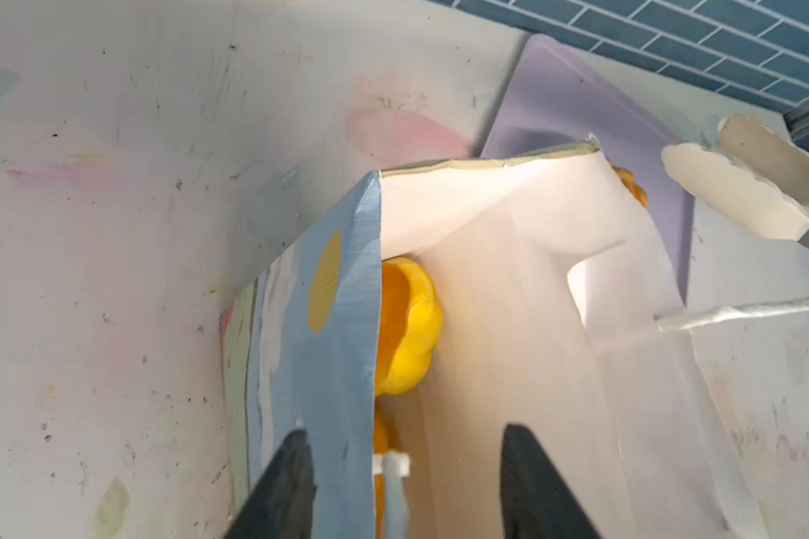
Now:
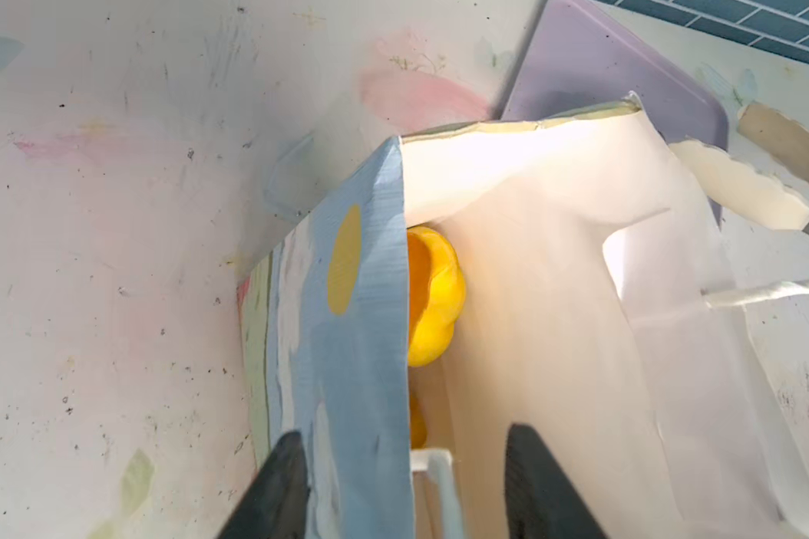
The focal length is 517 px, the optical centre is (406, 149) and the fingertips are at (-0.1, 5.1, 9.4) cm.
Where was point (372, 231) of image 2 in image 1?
[351, 255]
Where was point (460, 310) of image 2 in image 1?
[437, 339]
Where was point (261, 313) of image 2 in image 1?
[243, 339]
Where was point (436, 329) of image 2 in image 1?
[413, 357]
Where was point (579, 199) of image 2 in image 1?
[546, 232]
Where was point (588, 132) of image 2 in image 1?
[552, 169]
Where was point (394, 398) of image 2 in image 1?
[362, 406]
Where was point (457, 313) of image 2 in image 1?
[434, 342]
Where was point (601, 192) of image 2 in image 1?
[566, 226]
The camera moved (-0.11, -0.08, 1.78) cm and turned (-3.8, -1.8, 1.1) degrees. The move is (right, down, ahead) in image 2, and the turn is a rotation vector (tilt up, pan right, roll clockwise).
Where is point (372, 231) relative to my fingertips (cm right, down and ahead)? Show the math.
Same point in image 1: (351, 255)
Lens distortion: small, but non-square pixels can throw off triangulation
Depth by eye ≈ 12.6 cm
Right of the camera = (x - centre x) · depth / focal length = (372 - 406) · 12.6 / 517 = -0.8 cm
Down from the camera = (y - centre y) · depth / focal length = (231 - 149) · 12.6 / 517 = 2.0 cm
Offset = (right, down, depth) - fingertips = (-0.8, 2.0, 12.6) - (-0.1, 5.1, 9.4) = (-0.7, -3.1, 3.2) cm
Between the fingers? no
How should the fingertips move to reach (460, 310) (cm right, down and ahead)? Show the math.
Same point in image 1: (437, 339)
Lens distortion: small
Corrected for the turn = (437, 339) rotated by (3.8, 1.8, -1.1) degrees = (456, 301)
Disparity in y = 301 - 310 = -9 px, too small to triangulate
Depth by eye ≈ 29.0 cm
Right of the camera ≈ 3.1 cm
Down from the camera ≈ 8.4 cm
Offset = (right, down, depth) - fingertips = (3.1, 8.4, 29.0) - (-0.1, 5.1, 9.4) = (3.2, 3.3, 19.6) cm
Between the fingers? no
